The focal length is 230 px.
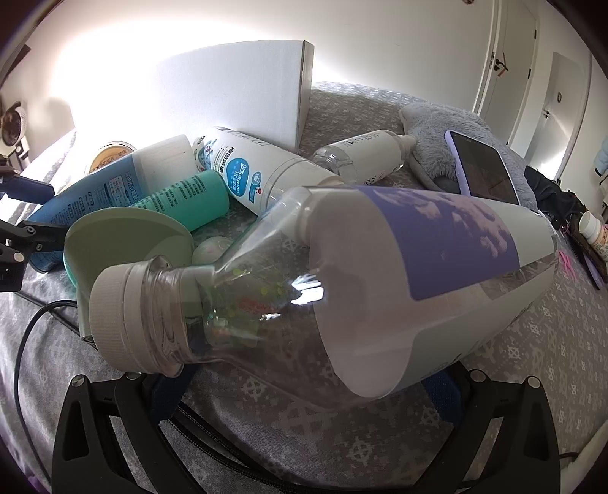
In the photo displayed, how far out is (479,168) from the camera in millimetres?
171

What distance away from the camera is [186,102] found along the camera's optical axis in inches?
6.44

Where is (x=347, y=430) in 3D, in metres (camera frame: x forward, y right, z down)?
(0.078, 0.019, 0.075)

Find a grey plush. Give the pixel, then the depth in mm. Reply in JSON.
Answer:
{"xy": [429, 125], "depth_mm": 219}

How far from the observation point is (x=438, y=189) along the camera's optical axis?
7.23 inches

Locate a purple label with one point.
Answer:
(453, 247)

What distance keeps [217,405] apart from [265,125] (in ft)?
0.697

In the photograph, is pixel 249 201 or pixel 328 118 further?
pixel 328 118

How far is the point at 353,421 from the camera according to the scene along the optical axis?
0.080 meters

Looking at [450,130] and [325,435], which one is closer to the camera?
[325,435]

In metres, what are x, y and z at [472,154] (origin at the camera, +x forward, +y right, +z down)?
(0.180, 0.179, -0.106)

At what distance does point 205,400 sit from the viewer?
0.082 metres

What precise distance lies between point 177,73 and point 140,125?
7.4 cm

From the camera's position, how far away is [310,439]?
7.5 centimetres

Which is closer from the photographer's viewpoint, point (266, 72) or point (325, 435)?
point (325, 435)

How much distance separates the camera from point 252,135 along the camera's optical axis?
0.642 feet

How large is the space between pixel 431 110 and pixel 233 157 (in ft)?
0.958

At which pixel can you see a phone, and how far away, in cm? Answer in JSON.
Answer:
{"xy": [483, 167], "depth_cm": 17.3}

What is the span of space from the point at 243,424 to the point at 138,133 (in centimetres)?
27.7

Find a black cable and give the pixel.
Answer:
[22, 342]

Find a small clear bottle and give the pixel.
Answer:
(361, 155)

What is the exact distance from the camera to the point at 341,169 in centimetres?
15.4
